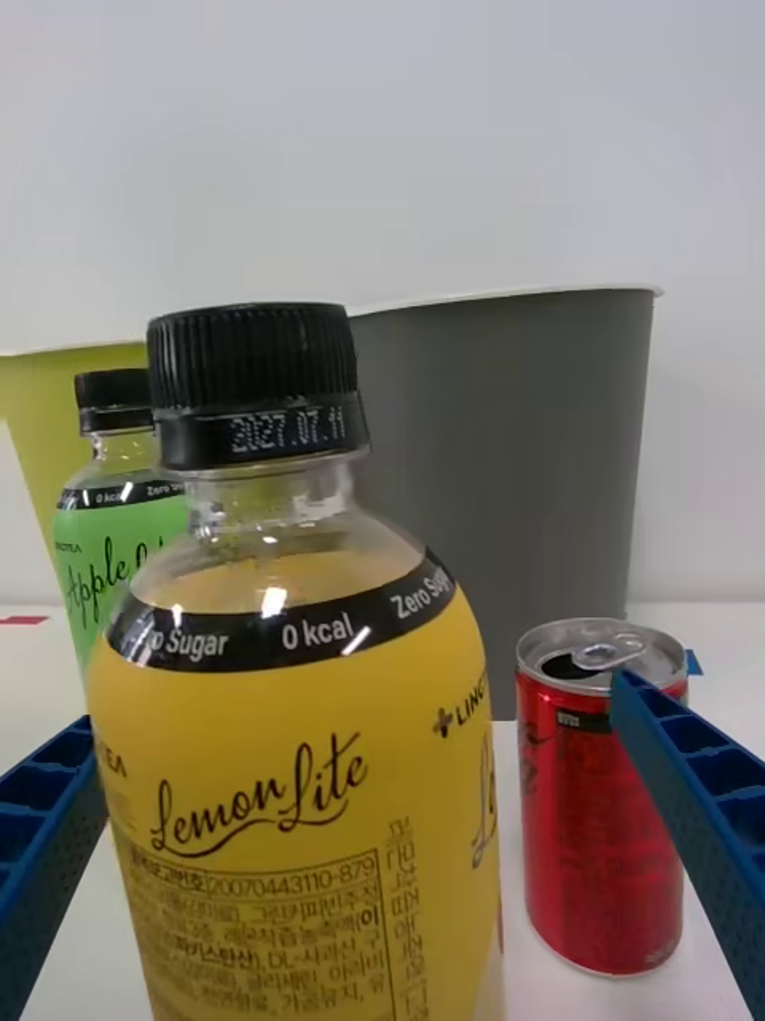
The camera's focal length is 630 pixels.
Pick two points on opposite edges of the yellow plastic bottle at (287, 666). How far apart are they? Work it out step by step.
Actual size ≈ 5.8 cm
Opposite edges: (88, 677), (484, 656)
Size in the image = √((484 − 88)² + (677 − 656)²) = 397 px
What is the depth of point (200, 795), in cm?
7.5
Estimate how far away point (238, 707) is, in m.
0.074
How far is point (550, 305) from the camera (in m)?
0.287
